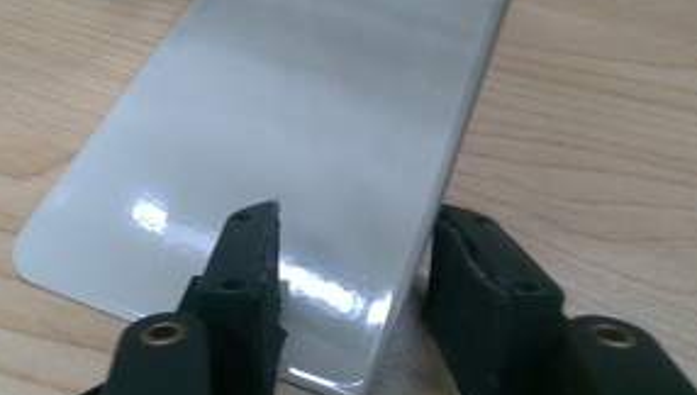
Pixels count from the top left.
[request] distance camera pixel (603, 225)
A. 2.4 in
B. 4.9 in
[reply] B.
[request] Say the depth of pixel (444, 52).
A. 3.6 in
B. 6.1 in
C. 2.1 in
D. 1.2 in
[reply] B.
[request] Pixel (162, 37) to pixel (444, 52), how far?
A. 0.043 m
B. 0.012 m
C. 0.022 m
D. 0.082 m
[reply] D.
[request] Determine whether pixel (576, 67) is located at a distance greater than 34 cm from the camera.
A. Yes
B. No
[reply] B.
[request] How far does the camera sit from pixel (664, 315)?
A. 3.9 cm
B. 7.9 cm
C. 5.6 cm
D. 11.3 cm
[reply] D.
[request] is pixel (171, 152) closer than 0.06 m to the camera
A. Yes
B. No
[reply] B.
